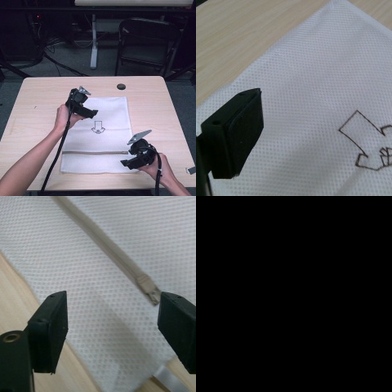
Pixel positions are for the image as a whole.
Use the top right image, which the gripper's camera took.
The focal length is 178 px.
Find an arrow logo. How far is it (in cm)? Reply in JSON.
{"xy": [371, 143], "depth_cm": 20.3}
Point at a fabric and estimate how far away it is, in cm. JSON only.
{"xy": [343, 69], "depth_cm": 24.2}
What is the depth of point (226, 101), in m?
0.23
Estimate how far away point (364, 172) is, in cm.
19.1
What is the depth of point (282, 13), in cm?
28.7
